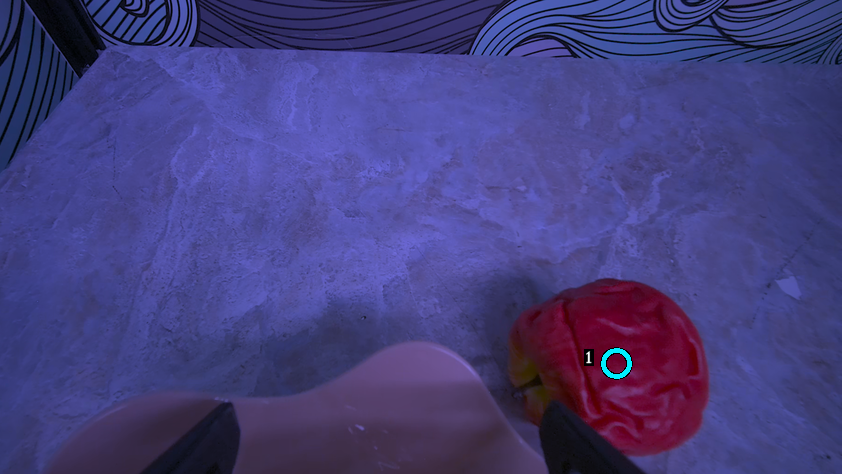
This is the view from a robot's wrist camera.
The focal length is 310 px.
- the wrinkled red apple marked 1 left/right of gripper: right
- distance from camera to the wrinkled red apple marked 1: 120 millimeters
